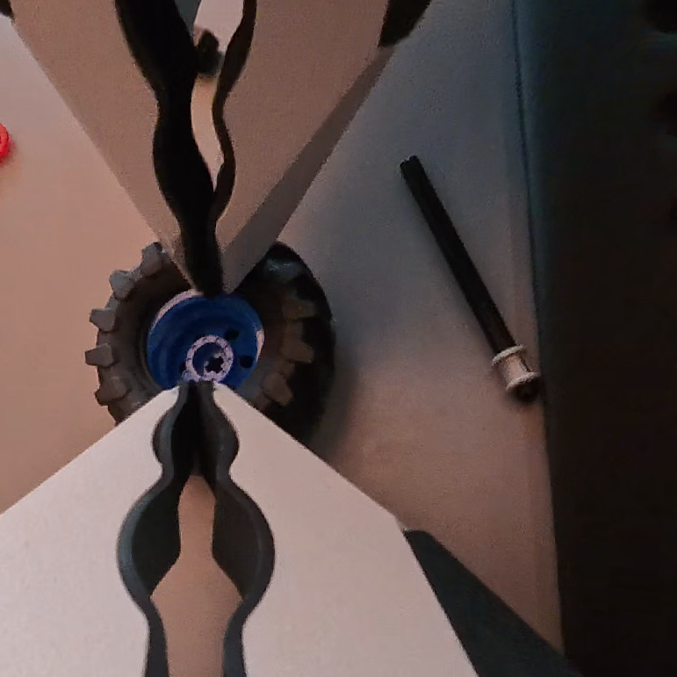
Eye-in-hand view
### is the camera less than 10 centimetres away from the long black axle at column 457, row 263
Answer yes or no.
No.

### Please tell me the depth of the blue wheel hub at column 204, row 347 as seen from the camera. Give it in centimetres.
16.3 centimetres.

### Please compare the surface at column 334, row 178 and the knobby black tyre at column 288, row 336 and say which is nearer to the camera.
The knobby black tyre at column 288, row 336.

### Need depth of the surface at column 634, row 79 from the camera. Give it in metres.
Estimated at 0.161 metres.

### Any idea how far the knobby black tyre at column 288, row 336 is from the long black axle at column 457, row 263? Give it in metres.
Close to 0.044 metres.

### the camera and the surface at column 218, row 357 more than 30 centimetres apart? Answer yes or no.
No.

